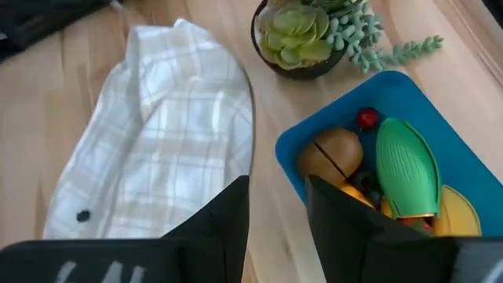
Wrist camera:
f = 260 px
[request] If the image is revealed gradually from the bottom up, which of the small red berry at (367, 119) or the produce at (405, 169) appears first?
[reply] the produce
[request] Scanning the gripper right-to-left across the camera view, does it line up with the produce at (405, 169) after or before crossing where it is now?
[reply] before
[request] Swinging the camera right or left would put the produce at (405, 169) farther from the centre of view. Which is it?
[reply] left
